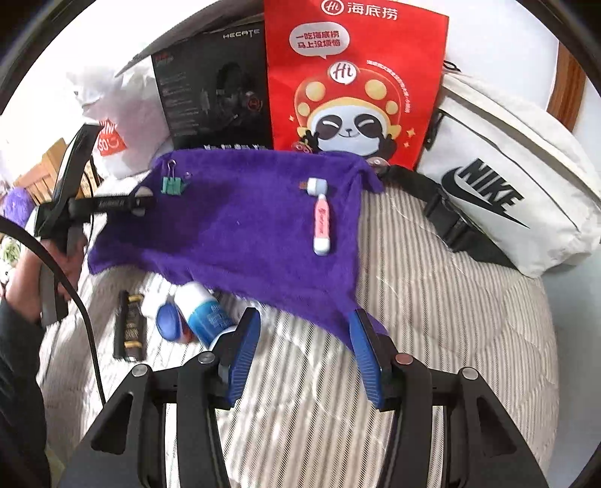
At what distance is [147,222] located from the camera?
0.276 m

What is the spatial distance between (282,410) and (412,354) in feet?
0.407

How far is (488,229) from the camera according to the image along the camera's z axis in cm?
24.0

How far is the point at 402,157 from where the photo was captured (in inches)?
12.02

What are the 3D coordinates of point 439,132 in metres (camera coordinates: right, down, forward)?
(0.189, -0.172, 0.252)

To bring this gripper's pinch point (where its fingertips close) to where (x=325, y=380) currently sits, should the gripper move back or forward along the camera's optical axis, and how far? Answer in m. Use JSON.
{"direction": "forward", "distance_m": 0.043}

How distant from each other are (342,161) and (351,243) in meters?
0.138

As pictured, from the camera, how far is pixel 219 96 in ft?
0.927

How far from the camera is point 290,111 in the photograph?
0.281 metres

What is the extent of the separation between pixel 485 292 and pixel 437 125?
0.762 feet

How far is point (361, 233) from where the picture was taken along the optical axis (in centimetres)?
26.6

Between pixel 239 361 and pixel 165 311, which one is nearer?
pixel 239 361

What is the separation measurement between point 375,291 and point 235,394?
184 mm

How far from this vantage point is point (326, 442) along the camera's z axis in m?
0.140

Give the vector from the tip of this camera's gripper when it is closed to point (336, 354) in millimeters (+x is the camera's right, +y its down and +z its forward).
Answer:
(26, 49, 56)

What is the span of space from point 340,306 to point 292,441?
0.396 ft

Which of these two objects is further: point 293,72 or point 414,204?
point 414,204

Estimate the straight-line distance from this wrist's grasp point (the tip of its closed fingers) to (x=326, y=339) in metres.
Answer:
0.076

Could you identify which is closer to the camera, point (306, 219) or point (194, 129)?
point (306, 219)

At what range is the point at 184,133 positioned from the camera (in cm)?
34.1

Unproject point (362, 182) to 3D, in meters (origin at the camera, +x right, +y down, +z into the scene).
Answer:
(0.076, -0.097, 0.292)

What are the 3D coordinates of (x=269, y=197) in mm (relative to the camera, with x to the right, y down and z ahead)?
(-47, -75, 295)

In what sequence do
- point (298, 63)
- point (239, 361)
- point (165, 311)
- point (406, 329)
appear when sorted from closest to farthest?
point (239, 361) → point (165, 311) → point (406, 329) → point (298, 63)

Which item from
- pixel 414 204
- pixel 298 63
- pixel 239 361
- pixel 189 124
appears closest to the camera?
pixel 239 361

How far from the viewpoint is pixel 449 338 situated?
0.187m

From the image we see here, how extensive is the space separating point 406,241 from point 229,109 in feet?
1.073

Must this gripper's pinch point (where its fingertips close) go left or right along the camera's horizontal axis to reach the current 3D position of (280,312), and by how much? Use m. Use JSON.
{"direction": "left", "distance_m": 0.024}
